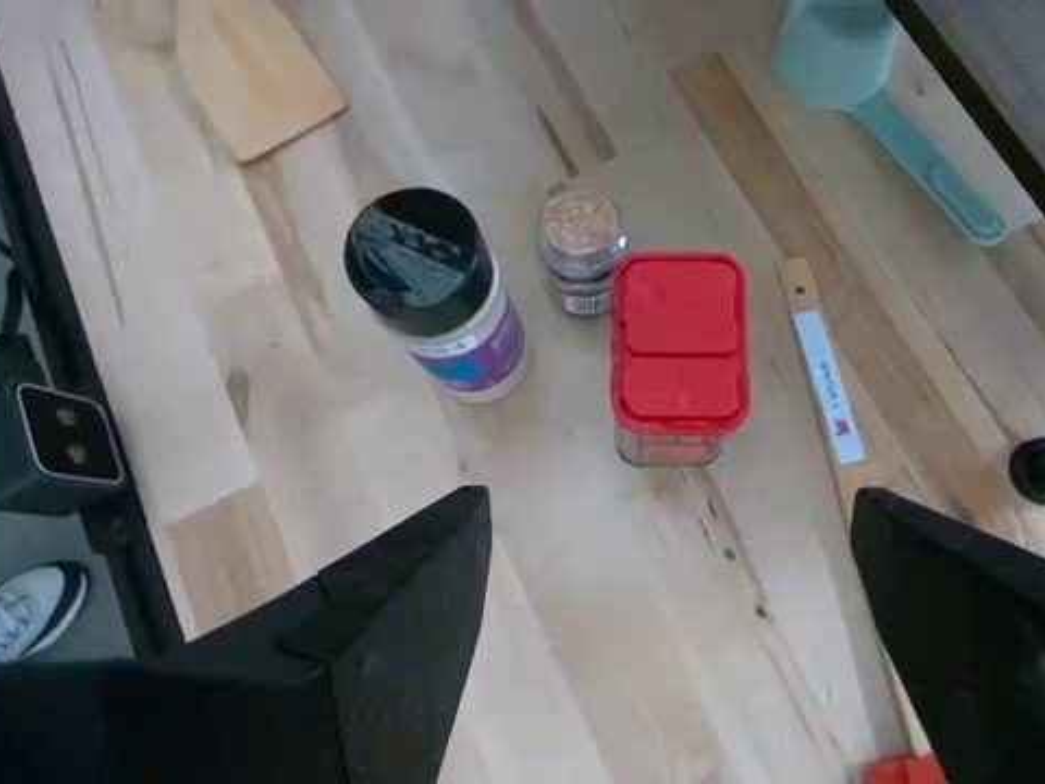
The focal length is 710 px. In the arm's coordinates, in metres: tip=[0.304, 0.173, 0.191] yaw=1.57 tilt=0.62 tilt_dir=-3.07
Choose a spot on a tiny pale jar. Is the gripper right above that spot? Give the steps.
Tiny pale jar: at (580, 229)
Where the gripper would land: (658, 557)
Offset right in the image ≈ -0.030 m
Offset up in the image ≈ 0.126 m
Image right, in the arm's axes = (cos(yaw), sin(yaw)) = (cos(1.57), sin(1.57)) = (0.001, 1.000)
Image up, in the arm's axes = (-sin(yaw), cos(yaw)) = (-1.000, 0.001)
Move = offset right × image right + offset up × image up = -0.030 × (0.001, 1.000) + 0.126 × (-1.000, 0.001) = (-0.126, -0.030) m
New position = tip + move = (0.304, 0.173) + (-0.126, -0.030) = (0.178, 0.143) m
Length of the move = √((-0.126)² + (-0.030)²) = 0.130 m
Lined up (within 0.02 m)? 0.130 ≥ 0.02, so no
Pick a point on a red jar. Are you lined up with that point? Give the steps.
Red jar: at (678, 358)
Where the gripper would land: (658, 557)
Offset right in the image ≈ 0.007 m
Offset up in the image ≈ 0.065 m
Image right, in the arm's axes = (cos(yaw), sin(yaw)) = (cos(1.57), sin(1.57)) = (0.001, 1.000)
Image up, in the arm's axes = (-sin(yaw), cos(yaw)) = (-1.000, 0.001)
Move = offset right × image right + offset up × image up = 0.007 × (0.001, 1.000) + 0.065 × (-1.000, 0.001) = (-0.065, 0.007) m
New position = tip + move = (0.304, 0.173) + (-0.065, 0.007) = (0.239, 0.180) m
Length of the move = √((-0.065)² + 0.007²) = 0.065 m
Lined up (within 0.02 m)? 0.065 ≥ 0.02, so no
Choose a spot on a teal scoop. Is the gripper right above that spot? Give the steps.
Teal scoop: at (856, 64)
Where the gripper would land: (658, 557)
Offset right in the image ≈ 0.099 m
Offset up in the image ≈ 0.230 m
Image right, in the arm's axes = (cos(yaw), sin(yaw)) = (cos(1.57), sin(1.57)) = (0.001, 1.000)
Image up, in the arm's axes = (-sin(yaw), cos(yaw)) = (-1.000, 0.001)
Move = offset right × image right + offset up × image up = 0.099 × (0.001, 1.000) + 0.230 × (-1.000, 0.001) = (-0.230, 0.099) m
New position = tip + move = (0.304, 0.173) + (-0.230, 0.099) = (0.074, 0.272) m
Length of the move = √((-0.230)² + 0.099²) = 0.250 m
Lined up (within 0.02 m)? 0.250 ≥ 0.02, so no
